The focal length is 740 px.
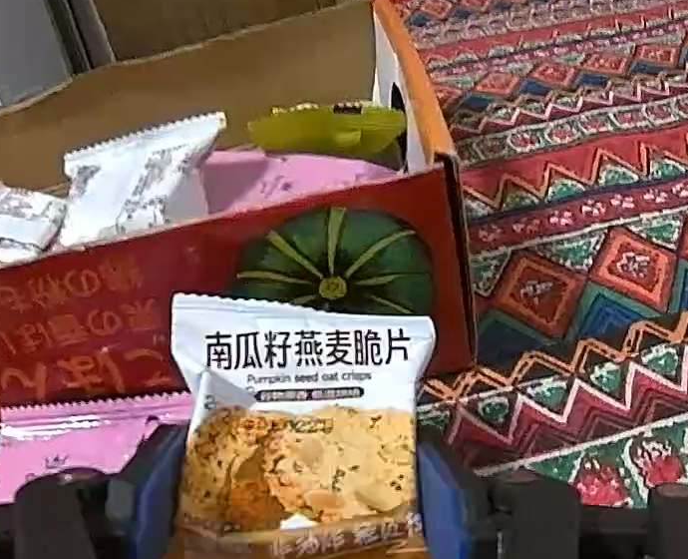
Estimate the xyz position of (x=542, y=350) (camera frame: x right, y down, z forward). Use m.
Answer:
(0.062, 0.022, 0.224)

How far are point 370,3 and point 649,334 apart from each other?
24.3cm

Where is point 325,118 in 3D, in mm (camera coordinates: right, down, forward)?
(-7, -59, 270)

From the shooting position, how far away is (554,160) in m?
0.328

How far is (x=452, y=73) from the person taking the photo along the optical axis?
459mm

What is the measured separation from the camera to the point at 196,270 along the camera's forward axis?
19.7cm

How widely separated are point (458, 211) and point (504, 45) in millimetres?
339

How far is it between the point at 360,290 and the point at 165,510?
0.106 metres

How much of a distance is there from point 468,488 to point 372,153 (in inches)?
7.35

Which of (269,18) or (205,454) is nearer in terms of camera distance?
(205,454)

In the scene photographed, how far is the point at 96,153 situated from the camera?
0.852 ft

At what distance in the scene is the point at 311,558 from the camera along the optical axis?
0.402 feet

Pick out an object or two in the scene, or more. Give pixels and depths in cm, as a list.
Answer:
- red snack box (57,345): 21.1 cm
- white-and-orange oat crisp packet (301,425): 14.0 cm

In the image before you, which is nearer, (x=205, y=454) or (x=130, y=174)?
(x=205, y=454)

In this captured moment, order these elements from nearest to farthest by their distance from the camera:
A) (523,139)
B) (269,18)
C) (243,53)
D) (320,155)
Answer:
(320,155) → (523,139) → (243,53) → (269,18)

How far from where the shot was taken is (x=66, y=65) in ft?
10.993

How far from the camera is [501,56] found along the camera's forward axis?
18.57 inches

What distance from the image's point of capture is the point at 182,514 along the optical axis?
0.125m
